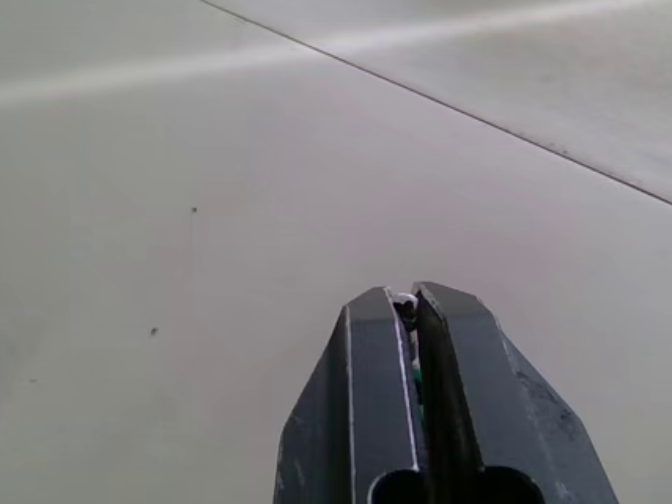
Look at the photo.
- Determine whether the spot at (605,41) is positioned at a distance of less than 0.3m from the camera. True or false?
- true
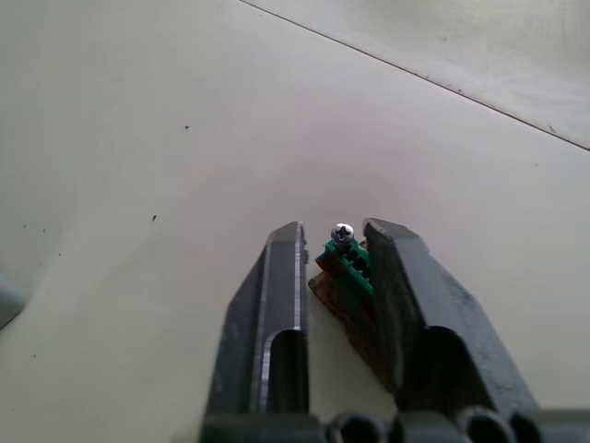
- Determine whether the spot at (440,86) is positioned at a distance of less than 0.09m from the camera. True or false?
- false
